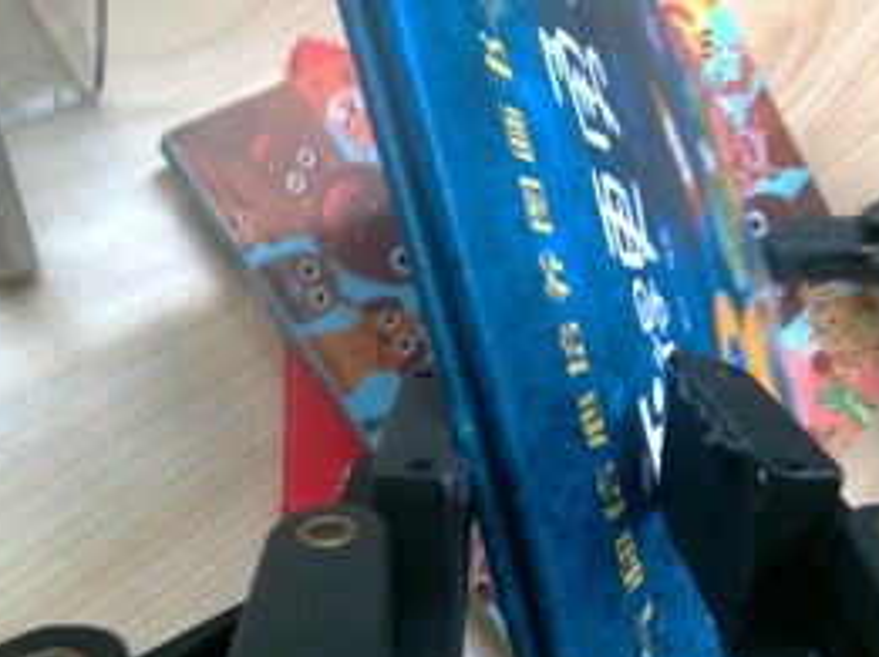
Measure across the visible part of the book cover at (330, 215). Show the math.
True size ≈ 10.2 cm
Opposite edges: (250, 98), (427, 357)
Size in pixels = √((427 - 250)² + (357 - 98)²) = 314 px
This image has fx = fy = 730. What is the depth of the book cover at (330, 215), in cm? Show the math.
Depth = focal length · true size / size in pixels = 730 · 10.2 / 314 = 23.7 cm
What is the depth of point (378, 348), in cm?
24.8
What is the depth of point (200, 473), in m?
0.237
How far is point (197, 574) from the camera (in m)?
0.233
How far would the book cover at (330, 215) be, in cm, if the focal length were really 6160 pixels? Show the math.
Depth = focal length · true size / size in pixels = 6160 · 10.2 / 314 = 200.1 cm
